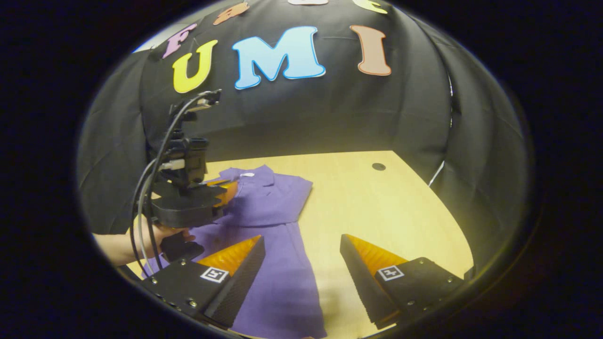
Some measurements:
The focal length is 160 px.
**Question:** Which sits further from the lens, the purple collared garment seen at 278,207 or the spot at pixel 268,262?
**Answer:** the purple collared garment seen at 278,207

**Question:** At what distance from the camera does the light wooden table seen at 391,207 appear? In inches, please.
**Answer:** 13.7 in

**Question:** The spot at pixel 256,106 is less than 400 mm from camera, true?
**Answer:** no

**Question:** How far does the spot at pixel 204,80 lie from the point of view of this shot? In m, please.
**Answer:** 0.443 m

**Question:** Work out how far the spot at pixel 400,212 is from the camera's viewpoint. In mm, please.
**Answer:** 328 mm

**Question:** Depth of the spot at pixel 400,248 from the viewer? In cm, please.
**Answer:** 23.9 cm

